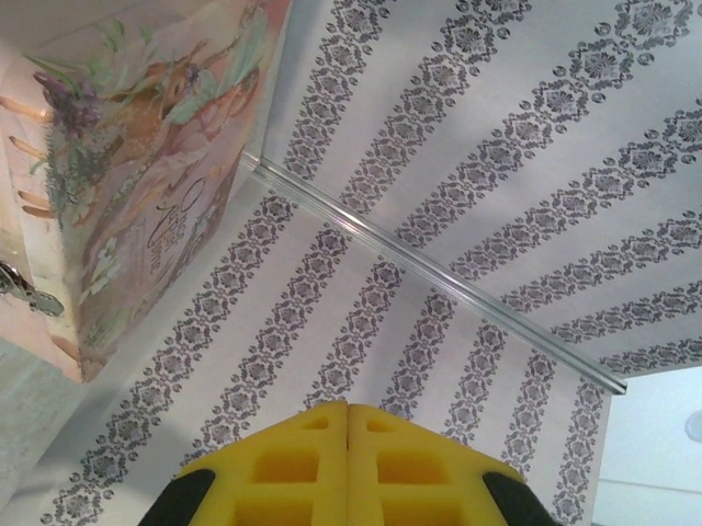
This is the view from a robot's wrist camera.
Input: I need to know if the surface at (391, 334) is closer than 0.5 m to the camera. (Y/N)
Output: N
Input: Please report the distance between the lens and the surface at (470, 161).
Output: 0.665 m, roughly.
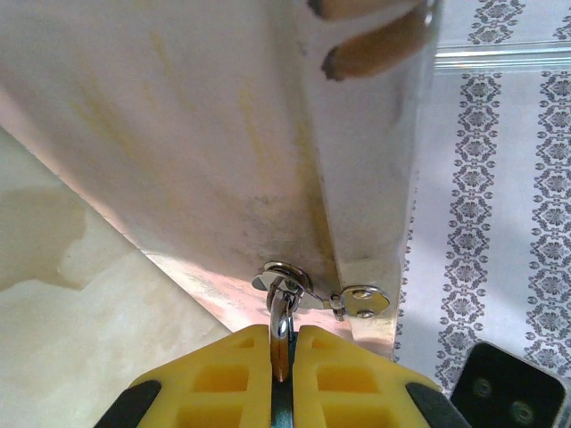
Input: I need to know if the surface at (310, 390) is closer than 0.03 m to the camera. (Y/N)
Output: N
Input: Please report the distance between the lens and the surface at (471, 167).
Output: 0.664 m, roughly.
